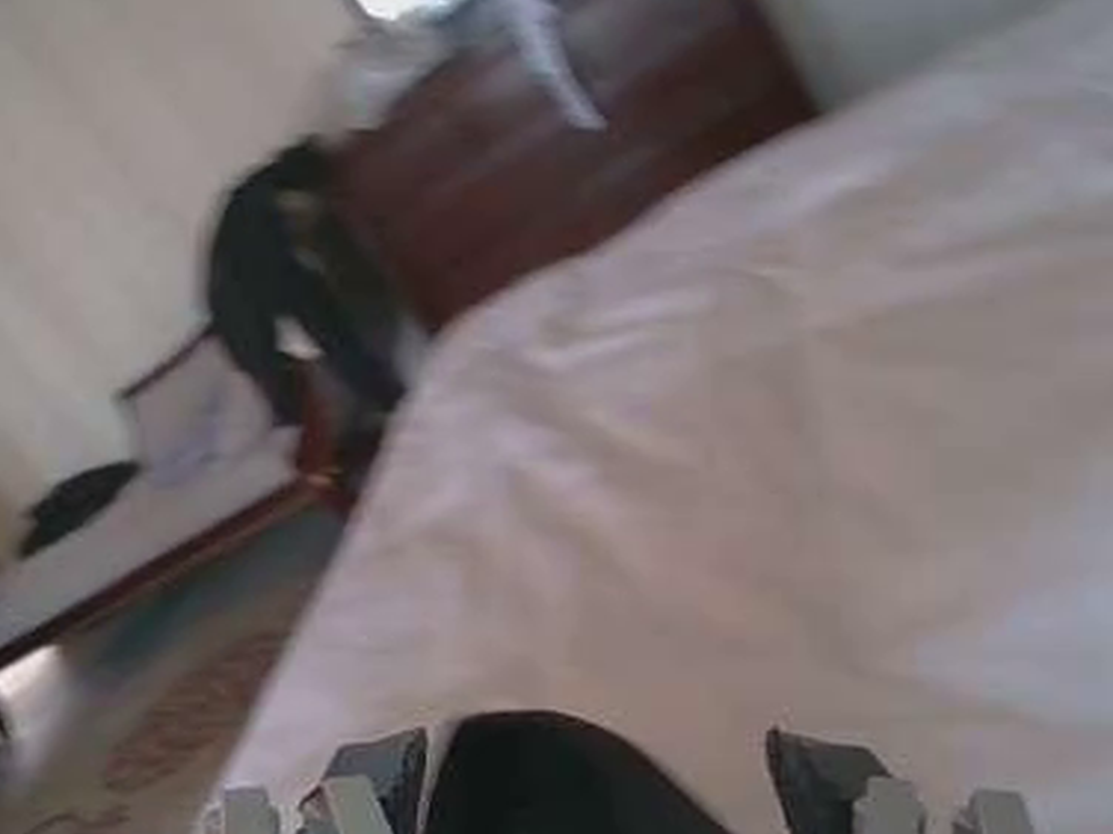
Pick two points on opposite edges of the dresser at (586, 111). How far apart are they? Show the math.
Physical size ≈ 114.3 cm
Opposite edges: (366, 243), (760, 9)
Size in the image = √((760 - 366)² + (243 - 9)²) = 458 px
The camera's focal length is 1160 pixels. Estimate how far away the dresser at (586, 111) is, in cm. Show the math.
Distance from the camera = focal length · physical size / size in the image = 1160 · 114.3 / 458 = 289.5 cm
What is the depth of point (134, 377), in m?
3.885
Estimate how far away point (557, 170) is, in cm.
289.0
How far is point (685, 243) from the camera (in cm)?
129.9
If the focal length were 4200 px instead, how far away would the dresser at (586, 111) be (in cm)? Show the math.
Distance from the camera = focal length · physical size / size in the image = 4200 · 114.3 / 458 = 1048.2 cm
